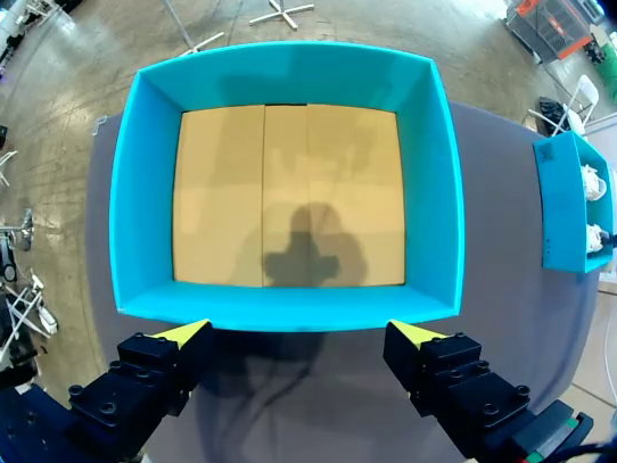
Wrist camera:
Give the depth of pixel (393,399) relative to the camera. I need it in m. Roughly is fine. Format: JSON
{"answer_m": 0.35}

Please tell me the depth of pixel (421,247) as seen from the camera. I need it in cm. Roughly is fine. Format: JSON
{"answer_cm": 29}

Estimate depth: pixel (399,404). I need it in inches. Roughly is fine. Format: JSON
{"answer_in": 14}

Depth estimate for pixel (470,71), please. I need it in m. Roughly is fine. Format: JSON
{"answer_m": 1.17}

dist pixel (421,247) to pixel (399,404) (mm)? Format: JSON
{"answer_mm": 312}

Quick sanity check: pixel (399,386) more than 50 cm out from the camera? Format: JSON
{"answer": false}

